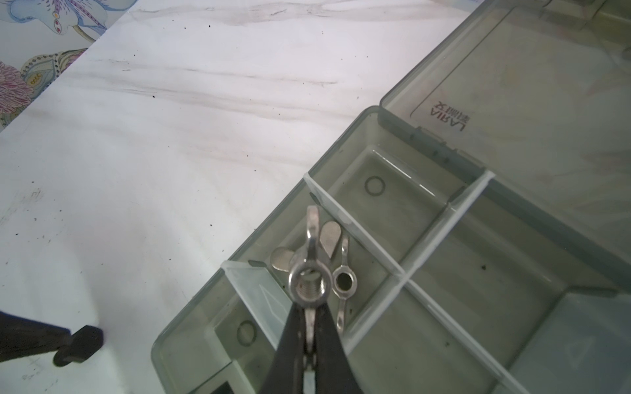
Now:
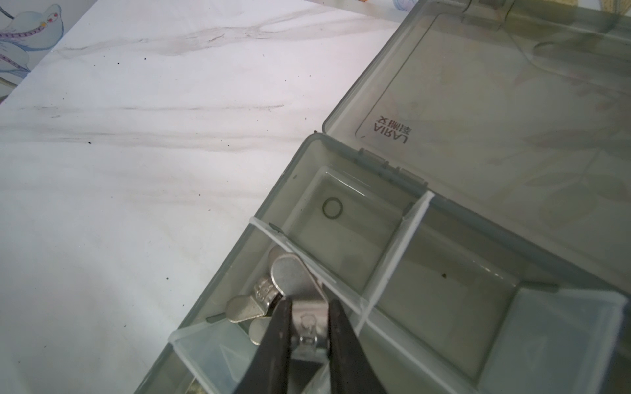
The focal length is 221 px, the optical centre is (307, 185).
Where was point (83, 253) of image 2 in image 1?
[139, 192]
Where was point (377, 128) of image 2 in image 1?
[433, 113]
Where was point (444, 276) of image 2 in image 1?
[483, 268]
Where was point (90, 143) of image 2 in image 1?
[154, 97]
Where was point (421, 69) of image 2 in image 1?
[487, 62]
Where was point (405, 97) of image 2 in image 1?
[466, 87]
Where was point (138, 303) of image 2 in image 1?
[183, 242]
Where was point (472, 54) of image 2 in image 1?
[548, 52]
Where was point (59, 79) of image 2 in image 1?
[132, 37]
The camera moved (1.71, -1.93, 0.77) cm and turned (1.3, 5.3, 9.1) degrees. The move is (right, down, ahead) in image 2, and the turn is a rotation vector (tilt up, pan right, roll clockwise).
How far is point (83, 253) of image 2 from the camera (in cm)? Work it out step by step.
Same point in image 1: (139, 192)
Lens distortion: small
Corrected for the turn = (139, 192) rotated by (-1.3, -5.3, -9.1) degrees = (108, 228)
Disparity in x = 108 - 83 = 25 px
Pixels from centre = 108 - 307 = -199 px
Depth = (focal length × move right - pixels from centre × move ahead) / disparity = (221 × 1.71 - (-199) × 0.77) / 25 = (377.91 - (-153.23)) / 25 = 531.14 / 25 = 21.2 cm
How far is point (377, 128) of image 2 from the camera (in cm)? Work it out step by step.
Same point in image 1: (433, 113)
Lens distortion: small
Corrected for the turn = (433, 113) rotated by (-1.3, -5.3, -9.1) degrees = (395, 105)
Disparity in y = 105 - 128 = -23 px
Pixels from centre = 105 - 185 = -80 px
Depth = (focal length × move down - pixels from centre × move ahead) / disparity = (221 × (-1.93) - (-80) × 0.77) / (-23) = (-426.53 - (-61.6)) / (-23) = -364.93 / (-23) = 15.9 cm
